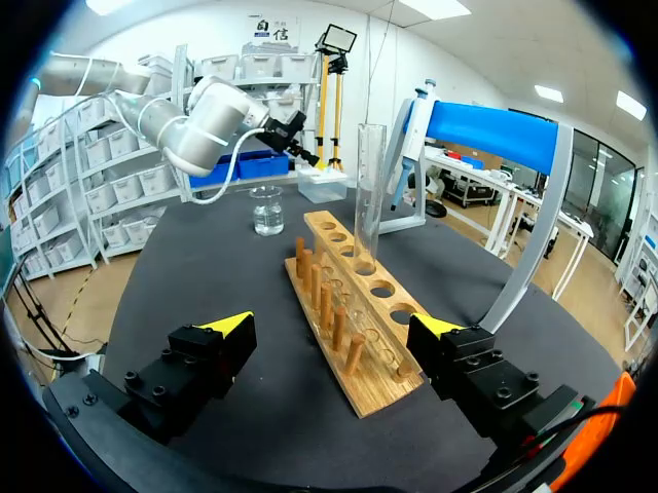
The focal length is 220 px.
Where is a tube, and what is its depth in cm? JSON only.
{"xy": [371, 172], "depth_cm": 14.9}
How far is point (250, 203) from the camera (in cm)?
55.7
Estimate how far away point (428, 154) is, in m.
1.92
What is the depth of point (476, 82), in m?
2.70
